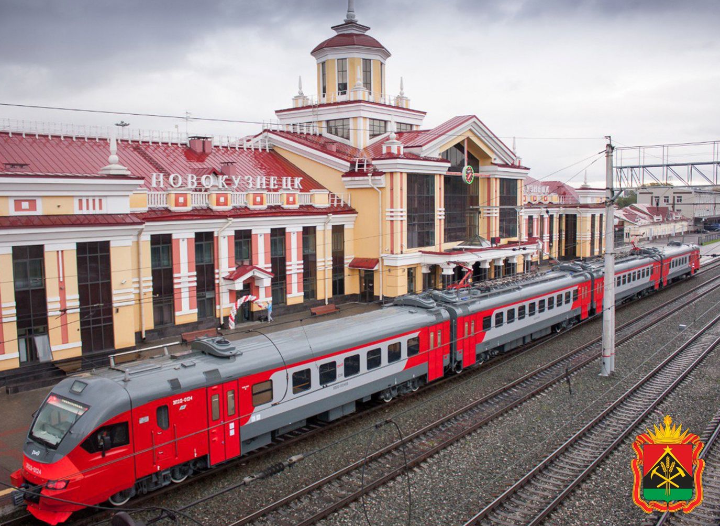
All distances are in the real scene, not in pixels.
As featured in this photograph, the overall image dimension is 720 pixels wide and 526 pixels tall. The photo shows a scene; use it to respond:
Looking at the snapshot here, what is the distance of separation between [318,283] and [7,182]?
58.0 feet

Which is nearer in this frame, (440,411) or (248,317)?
(440,411)

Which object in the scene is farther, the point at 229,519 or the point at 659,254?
the point at 659,254

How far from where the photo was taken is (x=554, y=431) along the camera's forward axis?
17472 mm

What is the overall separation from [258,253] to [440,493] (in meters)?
20.0

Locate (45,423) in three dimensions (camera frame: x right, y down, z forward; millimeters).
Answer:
(-6472, 3289, 12481)

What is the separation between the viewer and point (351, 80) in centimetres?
4257

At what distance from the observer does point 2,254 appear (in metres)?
21.2

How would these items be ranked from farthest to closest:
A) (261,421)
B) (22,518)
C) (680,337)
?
1. (680,337)
2. (261,421)
3. (22,518)

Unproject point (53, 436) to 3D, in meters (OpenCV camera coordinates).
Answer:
(-6.11, 3.45, 12.09)

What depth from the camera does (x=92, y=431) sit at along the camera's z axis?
1184 cm

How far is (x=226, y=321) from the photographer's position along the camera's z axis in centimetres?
3040

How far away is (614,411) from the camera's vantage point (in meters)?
19.2

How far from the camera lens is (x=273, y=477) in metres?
14.5

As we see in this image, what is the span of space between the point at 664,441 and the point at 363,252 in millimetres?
27196

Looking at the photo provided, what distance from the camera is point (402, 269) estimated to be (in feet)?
119

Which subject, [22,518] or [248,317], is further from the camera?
[248,317]

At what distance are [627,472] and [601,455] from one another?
0.75m

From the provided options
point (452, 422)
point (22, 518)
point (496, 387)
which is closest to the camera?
point (22, 518)

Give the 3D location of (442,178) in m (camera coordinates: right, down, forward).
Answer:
(5.15, -5.27, 38.52)

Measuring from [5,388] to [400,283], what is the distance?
2139 cm

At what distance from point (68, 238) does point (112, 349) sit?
4.73m

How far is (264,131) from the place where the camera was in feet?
134
